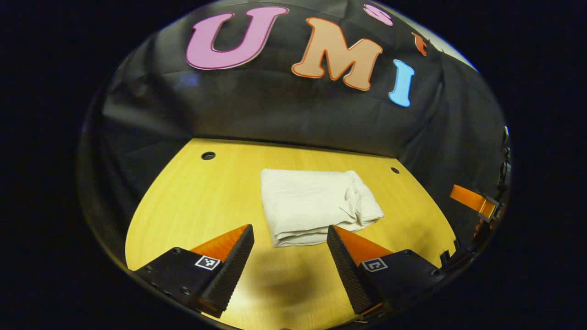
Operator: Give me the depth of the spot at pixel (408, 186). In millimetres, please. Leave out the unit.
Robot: 505
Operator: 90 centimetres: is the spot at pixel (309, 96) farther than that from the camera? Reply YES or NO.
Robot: NO
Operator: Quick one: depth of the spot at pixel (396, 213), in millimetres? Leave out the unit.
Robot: 364
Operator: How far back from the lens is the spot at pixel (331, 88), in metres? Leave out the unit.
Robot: 0.398
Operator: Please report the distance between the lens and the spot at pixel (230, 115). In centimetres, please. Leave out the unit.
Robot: 42.9
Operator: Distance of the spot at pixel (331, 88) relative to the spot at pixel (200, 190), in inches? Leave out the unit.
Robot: 20.0
